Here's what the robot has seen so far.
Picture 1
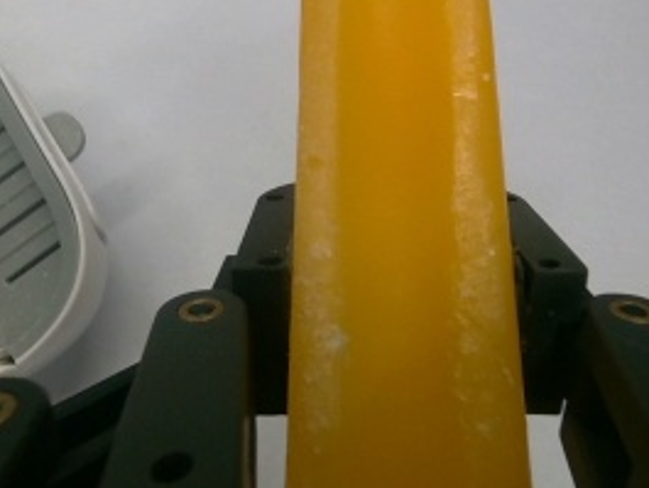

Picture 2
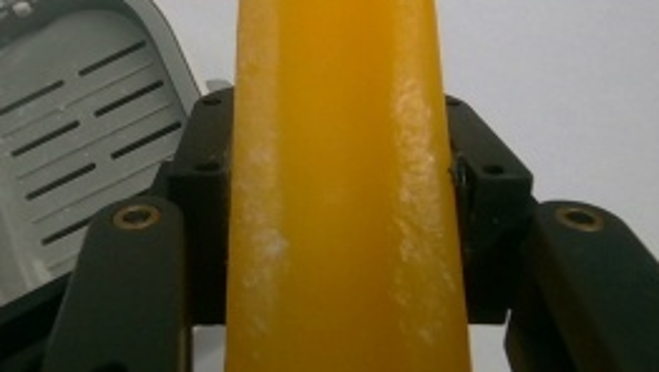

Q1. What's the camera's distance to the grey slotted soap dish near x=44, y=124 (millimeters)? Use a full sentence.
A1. Along the camera's viewing axis, the grey slotted soap dish near x=44, y=124 is 179 millimetres out.

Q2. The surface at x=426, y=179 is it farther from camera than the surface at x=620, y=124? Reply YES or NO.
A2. NO

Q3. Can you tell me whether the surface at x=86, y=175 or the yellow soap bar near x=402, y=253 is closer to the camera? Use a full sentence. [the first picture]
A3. Between the surface at x=86, y=175 and the yellow soap bar near x=402, y=253, the one more in the foreground is the yellow soap bar near x=402, y=253.

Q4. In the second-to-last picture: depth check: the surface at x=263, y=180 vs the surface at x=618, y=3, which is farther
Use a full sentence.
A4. When the surface at x=263, y=180 and the surface at x=618, y=3 are compared by camera distance, the farther is the surface at x=618, y=3.

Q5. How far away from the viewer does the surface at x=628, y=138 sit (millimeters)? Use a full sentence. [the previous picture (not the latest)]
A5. The z-distance from the camera to the surface at x=628, y=138 is 246 millimetres.

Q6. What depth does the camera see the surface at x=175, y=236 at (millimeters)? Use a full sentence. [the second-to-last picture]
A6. Along the camera's viewing axis, the surface at x=175, y=236 is 223 millimetres out.

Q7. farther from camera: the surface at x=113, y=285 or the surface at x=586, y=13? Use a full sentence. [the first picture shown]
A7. Comparing the surface at x=113, y=285 with the surface at x=586, y=13, the object at greater depth is the surface at x=586, y=13.

